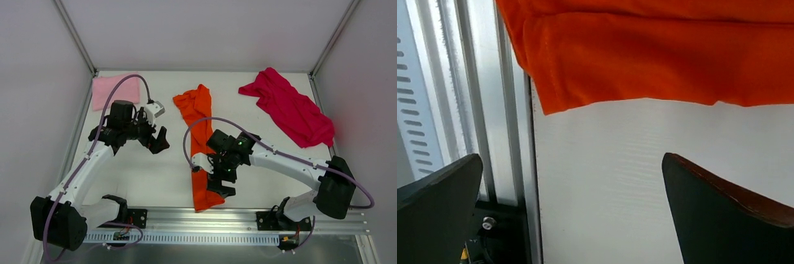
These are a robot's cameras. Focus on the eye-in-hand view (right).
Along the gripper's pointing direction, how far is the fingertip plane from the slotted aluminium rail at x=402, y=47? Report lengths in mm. Roughly 121 millimeters ahead of the tips.
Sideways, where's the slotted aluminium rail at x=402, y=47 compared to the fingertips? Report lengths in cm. About 13.2 centimeters to the left, I think.
